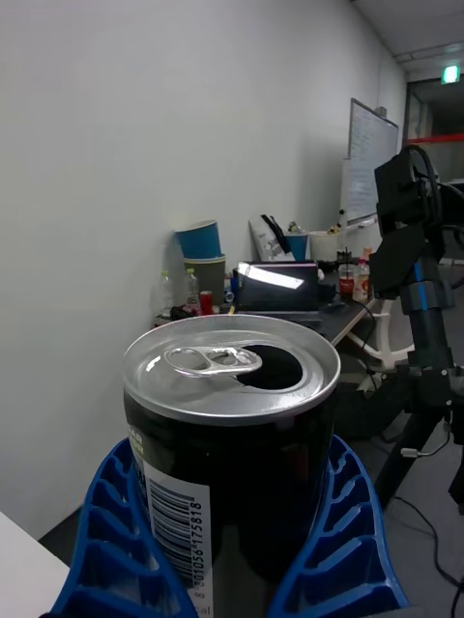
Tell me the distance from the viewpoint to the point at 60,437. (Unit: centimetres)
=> around 138.2 centimetres
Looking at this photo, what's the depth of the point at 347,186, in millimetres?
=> around 2847 millimetres
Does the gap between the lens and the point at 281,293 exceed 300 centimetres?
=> nope
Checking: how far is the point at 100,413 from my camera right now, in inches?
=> around 59.9 inches
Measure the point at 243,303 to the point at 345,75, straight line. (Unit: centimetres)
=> around 277.9 centimetres
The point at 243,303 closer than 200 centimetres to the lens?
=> yep
